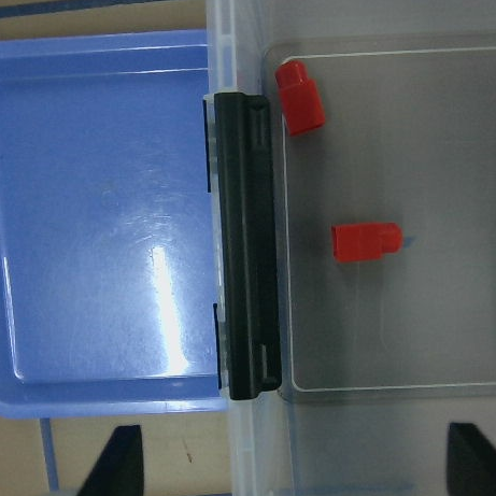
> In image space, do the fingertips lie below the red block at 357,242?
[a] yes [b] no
[a] yes
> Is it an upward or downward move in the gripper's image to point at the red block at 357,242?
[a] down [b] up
[b] up
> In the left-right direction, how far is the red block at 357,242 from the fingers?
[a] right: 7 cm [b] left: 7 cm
[a] right: 7 cm
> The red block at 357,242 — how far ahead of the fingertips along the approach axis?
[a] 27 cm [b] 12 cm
[a] 27 cm
